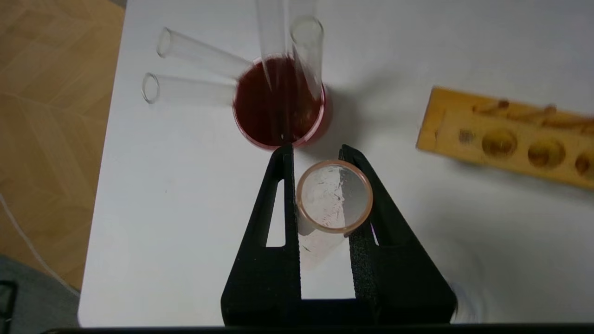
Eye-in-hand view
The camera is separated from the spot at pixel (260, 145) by 10.5 in.
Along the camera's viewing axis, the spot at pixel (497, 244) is 11.8 in out.
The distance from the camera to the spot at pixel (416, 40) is 12.2 in.
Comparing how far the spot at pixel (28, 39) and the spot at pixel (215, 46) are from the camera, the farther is the spot at pixel (28, 39).
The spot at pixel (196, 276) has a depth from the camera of 15.3 in.
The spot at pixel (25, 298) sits 61.3 in from the camera.
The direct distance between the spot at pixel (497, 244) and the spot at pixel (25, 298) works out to 84.1 in.
